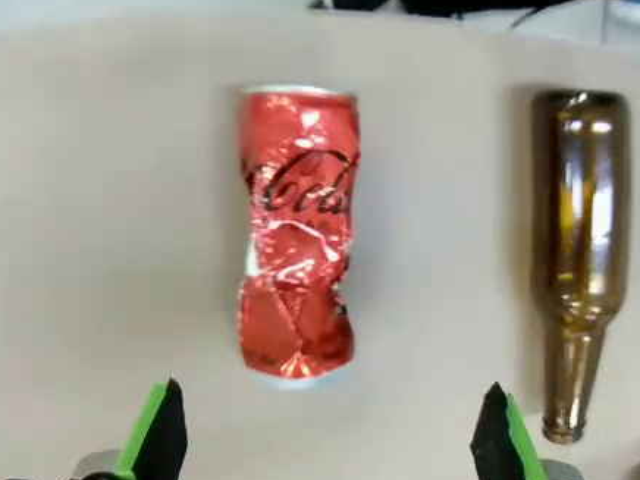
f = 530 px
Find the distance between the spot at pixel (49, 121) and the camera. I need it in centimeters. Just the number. 23.5
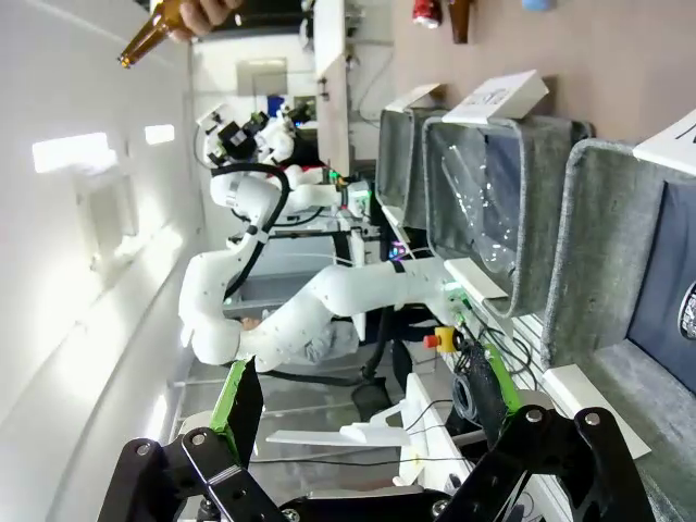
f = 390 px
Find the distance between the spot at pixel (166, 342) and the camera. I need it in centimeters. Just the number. 370.8
